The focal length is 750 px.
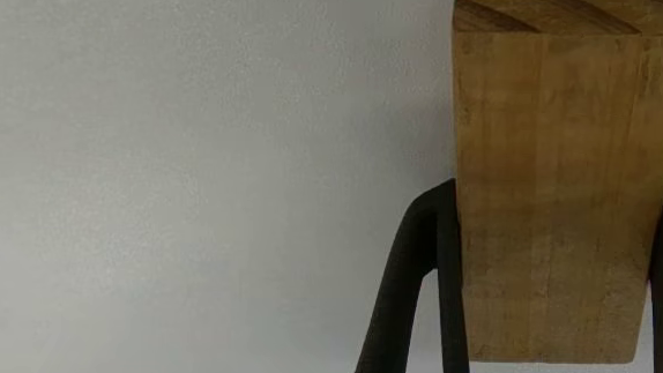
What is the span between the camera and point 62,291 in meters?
0.181

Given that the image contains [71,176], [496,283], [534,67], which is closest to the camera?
[534,67]

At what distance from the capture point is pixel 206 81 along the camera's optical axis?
145 mm

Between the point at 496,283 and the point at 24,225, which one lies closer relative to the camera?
the point at 496,283

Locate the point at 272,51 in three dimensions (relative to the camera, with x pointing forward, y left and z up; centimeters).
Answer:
(13.9, 1.0, 2.4)

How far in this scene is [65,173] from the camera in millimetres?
162

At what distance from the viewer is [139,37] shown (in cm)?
14.2

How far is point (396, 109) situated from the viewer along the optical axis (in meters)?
0.141

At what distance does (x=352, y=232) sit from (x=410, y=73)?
39 millimetres

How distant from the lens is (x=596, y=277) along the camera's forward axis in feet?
0.411

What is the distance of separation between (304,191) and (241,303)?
0.036 meters

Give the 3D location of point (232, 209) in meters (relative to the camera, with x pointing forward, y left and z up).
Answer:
(0.160, 0.019, -0.005)

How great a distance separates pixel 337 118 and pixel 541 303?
5.1cm

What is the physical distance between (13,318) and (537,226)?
129mm

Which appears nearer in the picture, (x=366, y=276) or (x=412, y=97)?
(x=412, y=97)

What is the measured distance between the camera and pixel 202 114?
14.9 centimetres

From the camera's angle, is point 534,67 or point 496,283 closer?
point 534,67

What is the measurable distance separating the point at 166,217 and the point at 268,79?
41mm

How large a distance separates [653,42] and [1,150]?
0.410 ft

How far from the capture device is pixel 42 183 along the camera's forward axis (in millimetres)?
164

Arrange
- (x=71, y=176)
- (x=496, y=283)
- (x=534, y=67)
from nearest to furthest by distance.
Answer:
(x=534, y=67)
(x=496, y=283)
(x=71, y=176)

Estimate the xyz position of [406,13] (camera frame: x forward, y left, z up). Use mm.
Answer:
(129, -13, 29)

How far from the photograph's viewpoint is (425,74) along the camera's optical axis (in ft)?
0.442
